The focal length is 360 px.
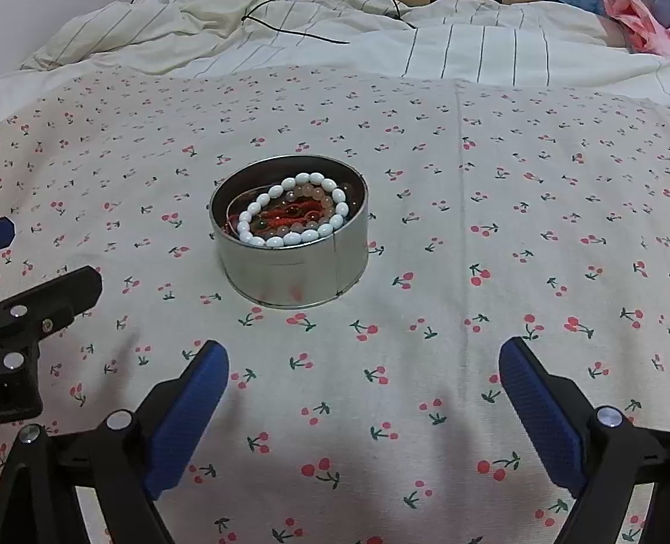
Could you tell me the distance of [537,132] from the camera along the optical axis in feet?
0.995

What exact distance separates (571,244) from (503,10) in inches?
27.18

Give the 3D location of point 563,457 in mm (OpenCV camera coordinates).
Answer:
(48, 42, 59)

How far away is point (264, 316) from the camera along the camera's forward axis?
0.206m

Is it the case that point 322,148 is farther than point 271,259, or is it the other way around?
point 322,148

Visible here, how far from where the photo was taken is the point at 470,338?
6.88 inches

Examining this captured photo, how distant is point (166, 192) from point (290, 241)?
0.160m

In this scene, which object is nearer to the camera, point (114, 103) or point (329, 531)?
point (329, 531)

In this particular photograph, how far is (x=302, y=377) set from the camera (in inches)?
6.95

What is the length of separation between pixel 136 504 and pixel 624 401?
192 millimetres

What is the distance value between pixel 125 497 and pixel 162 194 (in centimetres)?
28.4

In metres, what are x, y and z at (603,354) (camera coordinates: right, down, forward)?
(0.137, 0.046, 0.146)

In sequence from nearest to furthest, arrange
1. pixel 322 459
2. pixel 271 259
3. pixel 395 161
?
pixel 322 459
pixel 271 259
pixel 395 161

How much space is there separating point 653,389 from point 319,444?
170 mm

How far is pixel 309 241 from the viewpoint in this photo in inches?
7.95

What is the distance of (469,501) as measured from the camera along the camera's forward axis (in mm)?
122

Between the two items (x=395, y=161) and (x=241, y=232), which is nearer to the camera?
(x=241, y=232)

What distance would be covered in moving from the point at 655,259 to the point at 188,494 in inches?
12.47

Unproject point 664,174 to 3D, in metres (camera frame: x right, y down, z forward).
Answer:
(0.331, -0.093, 0.242)

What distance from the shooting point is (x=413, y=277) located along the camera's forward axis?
213mm

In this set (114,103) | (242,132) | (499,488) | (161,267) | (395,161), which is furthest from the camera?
(114,103)

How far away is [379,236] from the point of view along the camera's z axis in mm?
245

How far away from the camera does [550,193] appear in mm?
245
